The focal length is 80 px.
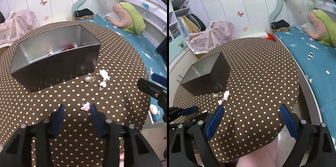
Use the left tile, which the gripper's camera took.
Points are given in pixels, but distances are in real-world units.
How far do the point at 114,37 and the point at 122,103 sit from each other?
248mm

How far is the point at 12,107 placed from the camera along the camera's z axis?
11.4 cm

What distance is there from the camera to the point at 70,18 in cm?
118.4

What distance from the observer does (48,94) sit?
136 millimetres

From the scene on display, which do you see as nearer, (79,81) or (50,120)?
(50,120)

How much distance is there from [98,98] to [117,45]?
19.5 centimetres

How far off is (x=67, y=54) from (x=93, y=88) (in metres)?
0.08

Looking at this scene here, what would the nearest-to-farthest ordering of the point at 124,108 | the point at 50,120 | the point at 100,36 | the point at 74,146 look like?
the point at 50,120 → the point at 74,146 → the point at 124,108 → the point at 100,36

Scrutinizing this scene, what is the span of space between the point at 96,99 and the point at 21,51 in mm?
182

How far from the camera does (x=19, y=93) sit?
0.428ft

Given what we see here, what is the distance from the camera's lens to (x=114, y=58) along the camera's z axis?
19.0 cm

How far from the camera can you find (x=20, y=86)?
0.14 metres

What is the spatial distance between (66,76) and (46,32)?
0.11 m

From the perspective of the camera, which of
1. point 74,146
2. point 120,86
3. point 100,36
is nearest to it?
point 74,146

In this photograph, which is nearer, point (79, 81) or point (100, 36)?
point (79, 81)

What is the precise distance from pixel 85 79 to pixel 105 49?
12.0 cm

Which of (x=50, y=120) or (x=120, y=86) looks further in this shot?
(x=120, y=86)

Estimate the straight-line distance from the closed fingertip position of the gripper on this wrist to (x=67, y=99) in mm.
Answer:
22

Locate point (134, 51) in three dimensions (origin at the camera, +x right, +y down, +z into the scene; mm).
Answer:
(178, -111, 219)

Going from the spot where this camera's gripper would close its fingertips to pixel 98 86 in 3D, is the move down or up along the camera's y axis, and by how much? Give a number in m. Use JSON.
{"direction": "up", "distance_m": 0.033}

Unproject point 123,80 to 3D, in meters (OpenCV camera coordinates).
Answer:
(0.087, -0.006, 0.158)

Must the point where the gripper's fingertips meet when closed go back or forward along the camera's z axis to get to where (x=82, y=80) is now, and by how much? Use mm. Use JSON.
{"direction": "forward", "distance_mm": 24}

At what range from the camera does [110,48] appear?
21.0 centimetres

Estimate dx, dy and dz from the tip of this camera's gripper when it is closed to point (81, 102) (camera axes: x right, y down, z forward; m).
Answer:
(0.006, -0.007, 0.004)

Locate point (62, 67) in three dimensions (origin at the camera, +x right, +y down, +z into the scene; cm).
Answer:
(-3.1, -2.3, 11.2)

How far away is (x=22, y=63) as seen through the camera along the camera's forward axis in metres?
0.13

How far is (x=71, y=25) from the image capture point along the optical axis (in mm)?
140
